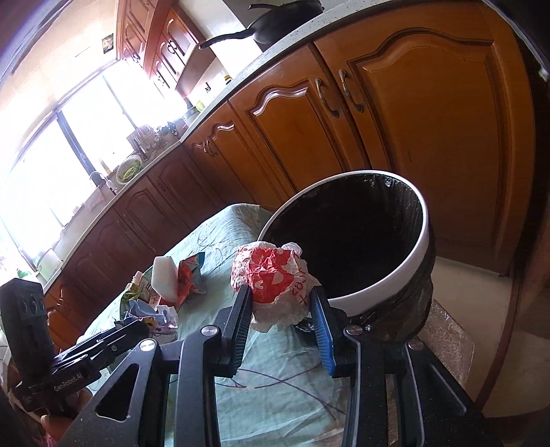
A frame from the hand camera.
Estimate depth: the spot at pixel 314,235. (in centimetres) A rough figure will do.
31 centimetres

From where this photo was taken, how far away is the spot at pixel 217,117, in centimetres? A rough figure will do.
81 centimetres

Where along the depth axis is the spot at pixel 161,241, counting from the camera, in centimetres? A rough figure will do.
144 centimetres

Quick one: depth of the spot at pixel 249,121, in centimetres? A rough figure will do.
70 centimetres

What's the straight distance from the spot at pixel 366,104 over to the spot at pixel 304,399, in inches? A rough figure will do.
20 inches

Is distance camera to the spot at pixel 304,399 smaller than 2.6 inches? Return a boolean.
false

